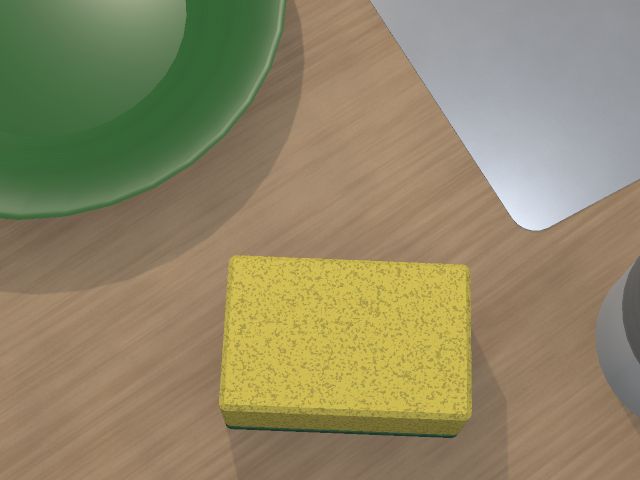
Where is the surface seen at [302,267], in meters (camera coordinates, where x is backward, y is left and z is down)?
(-0.419, 0.007, 0.010)

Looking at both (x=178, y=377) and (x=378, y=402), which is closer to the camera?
(x=378, y=402)

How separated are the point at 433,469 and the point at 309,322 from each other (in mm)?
79

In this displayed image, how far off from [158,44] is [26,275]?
0.12 m

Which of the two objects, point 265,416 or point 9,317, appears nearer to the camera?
point 265,416

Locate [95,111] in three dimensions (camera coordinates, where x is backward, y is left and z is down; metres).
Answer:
(-0.479, 0.097, -0.056)

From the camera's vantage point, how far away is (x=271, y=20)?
47.6 cm

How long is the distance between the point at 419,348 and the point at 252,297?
65 mm

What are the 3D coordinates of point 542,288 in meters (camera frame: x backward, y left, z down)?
(-0.460, -0.092, 0.020)

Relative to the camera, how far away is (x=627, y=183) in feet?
1.56

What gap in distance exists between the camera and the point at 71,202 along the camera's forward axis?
1.463 ft

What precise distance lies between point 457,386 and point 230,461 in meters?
0.10

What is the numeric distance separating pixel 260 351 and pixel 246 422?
0.03m

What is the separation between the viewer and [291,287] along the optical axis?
41.6 centimetres

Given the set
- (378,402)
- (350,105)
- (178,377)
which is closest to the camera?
(378,402)

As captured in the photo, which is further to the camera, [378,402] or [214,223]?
[214,223]

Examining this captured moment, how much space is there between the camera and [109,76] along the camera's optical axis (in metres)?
0.48

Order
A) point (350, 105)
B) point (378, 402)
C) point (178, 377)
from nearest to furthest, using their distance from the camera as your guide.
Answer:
point (378, 402)
point (178, 377)
point (350, 105)

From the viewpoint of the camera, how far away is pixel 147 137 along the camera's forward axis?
1.532 ft

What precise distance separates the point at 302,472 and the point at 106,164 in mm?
150

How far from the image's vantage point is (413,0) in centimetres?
50.5

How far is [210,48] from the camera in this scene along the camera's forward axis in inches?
19.08

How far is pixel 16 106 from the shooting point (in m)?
0.48
